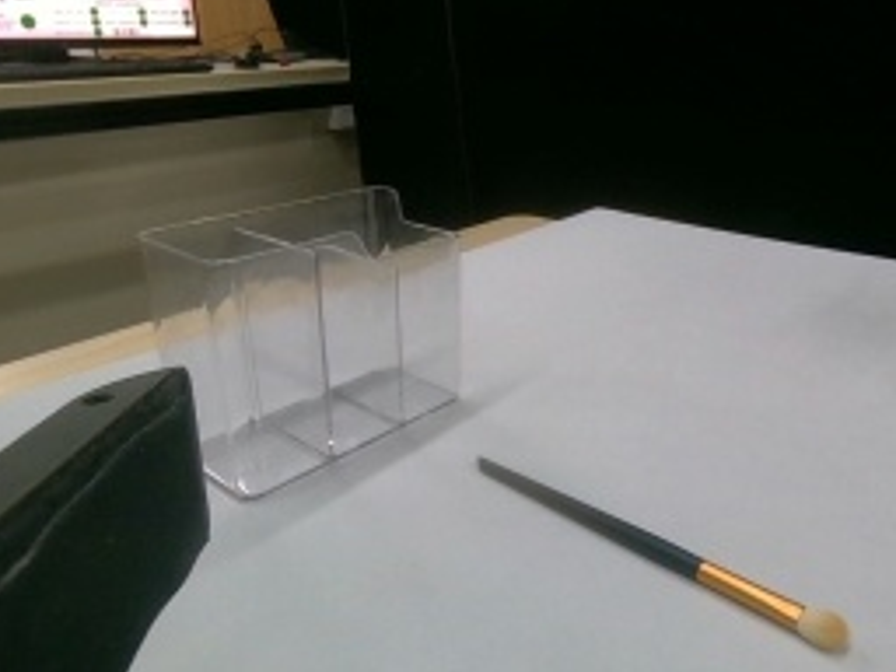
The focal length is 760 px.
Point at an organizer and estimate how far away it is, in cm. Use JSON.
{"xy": [302, 288], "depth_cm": 29.2}
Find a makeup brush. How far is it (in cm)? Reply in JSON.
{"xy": [820, 624], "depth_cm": 23.6}
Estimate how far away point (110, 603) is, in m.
0.068
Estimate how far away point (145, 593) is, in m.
0.073
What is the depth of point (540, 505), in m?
0.306
